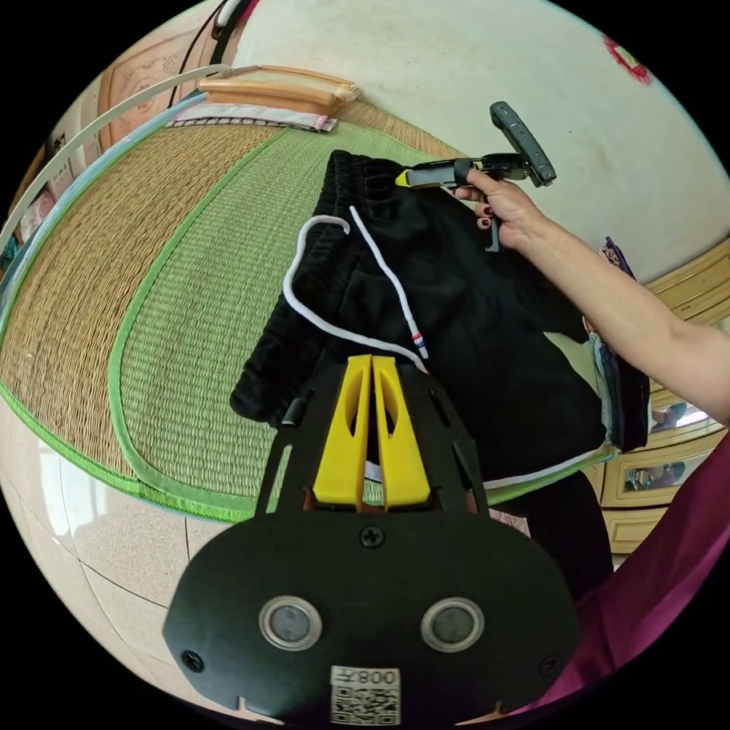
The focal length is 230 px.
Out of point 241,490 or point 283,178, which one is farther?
point 283,178

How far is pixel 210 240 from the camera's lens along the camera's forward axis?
0.686 ft

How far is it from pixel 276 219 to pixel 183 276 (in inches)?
5.57

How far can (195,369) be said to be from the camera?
177mm

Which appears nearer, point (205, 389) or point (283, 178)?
point (205, 389)

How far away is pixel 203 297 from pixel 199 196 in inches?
7.26

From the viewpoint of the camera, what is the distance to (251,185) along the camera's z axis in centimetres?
25.1

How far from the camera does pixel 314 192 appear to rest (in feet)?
0.968

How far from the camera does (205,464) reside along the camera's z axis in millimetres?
160

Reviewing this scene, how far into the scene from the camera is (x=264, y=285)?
8.95 inches

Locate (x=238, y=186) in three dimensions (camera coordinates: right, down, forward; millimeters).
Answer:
(-191, -265, 241)

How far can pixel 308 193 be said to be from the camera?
0.289m

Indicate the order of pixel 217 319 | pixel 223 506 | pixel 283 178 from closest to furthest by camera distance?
pixel 223 506 < pixel 217 319 < pixel 283 178

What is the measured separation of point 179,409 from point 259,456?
0.282 feet

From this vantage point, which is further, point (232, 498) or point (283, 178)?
point (283, 178)

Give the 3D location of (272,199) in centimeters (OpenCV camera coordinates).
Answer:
(-13.5, -23.9, 26.0)

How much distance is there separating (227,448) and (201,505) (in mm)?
62

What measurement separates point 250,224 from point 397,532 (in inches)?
13.06

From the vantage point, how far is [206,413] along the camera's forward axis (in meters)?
0.173

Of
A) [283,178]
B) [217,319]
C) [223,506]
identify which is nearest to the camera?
[223,506]

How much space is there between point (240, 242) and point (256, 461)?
24.5cm

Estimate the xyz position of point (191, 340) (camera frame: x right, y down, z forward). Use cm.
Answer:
(-16.9, -2.4, 18.1)

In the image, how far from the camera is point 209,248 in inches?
8.14
